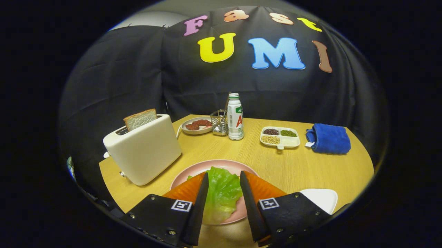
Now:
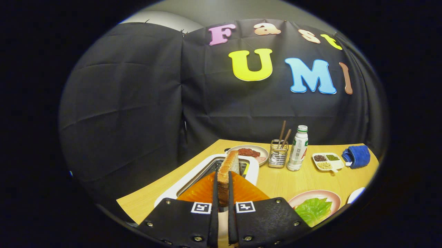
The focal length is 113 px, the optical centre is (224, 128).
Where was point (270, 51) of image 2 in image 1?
[233, 34]
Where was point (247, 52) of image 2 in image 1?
[213, 38]
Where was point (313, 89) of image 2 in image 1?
[276, 65]
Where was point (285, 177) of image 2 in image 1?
[221, 144]
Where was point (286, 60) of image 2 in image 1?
[249, 40]
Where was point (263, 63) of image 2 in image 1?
[226, 45]
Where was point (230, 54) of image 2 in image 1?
[198, 41]
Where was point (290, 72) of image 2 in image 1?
[252, 51]
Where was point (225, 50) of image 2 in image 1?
[196, 39]
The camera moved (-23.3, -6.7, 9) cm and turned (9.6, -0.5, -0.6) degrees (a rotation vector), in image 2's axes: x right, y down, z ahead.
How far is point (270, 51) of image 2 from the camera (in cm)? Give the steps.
Same point in image 1: (233, 34)
Lens distortion: too large to triangulate
Depth ≈ 56.5 cm
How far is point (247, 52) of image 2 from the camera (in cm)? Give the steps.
Same point in image 1: (213, 38)
Lens distortion: too large to triangulate
Depth ≈ 62.7 cm
